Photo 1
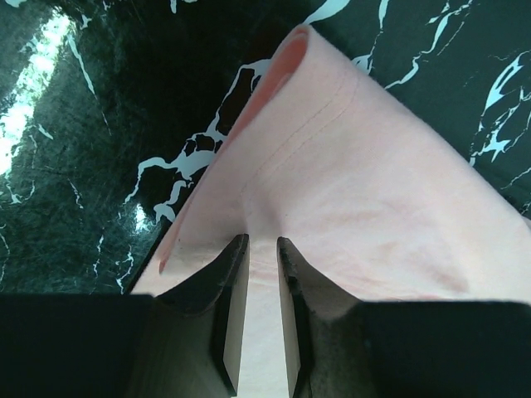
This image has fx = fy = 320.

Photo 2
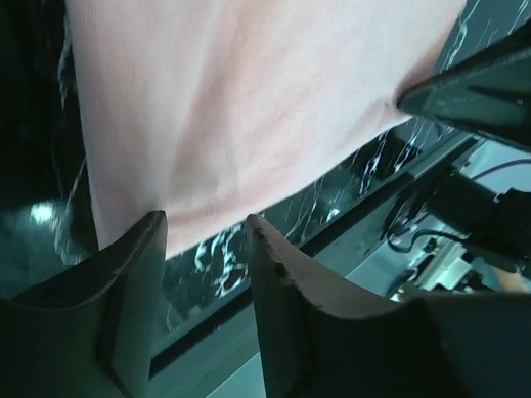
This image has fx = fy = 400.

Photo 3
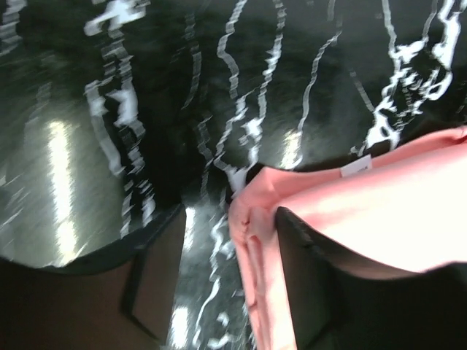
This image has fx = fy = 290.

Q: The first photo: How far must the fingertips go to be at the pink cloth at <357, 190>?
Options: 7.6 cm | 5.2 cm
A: 5.2 cm
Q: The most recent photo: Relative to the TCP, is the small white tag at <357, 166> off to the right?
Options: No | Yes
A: Yes
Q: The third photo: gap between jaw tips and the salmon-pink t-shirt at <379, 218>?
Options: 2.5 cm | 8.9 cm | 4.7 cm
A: 8.9 cm
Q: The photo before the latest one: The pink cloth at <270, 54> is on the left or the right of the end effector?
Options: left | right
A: right
